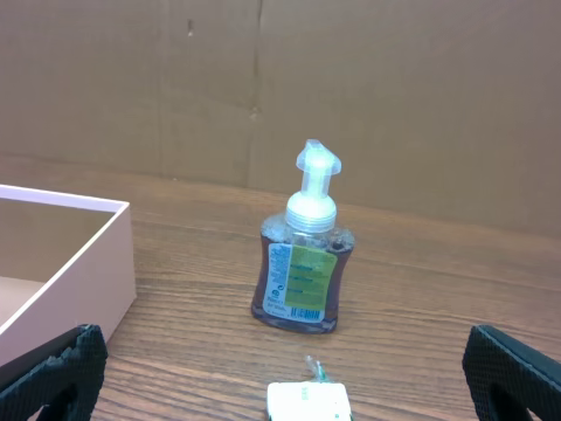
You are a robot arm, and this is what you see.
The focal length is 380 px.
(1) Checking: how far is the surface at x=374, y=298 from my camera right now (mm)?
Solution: 413 millimetres
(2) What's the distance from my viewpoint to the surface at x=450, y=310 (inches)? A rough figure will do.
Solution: 16 inches
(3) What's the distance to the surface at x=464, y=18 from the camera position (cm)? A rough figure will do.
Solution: 50 centimetres
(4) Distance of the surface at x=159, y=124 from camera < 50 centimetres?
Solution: nope
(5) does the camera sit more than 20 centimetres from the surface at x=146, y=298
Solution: yep
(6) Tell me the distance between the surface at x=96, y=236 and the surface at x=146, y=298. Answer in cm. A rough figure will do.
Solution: 12 centimetres
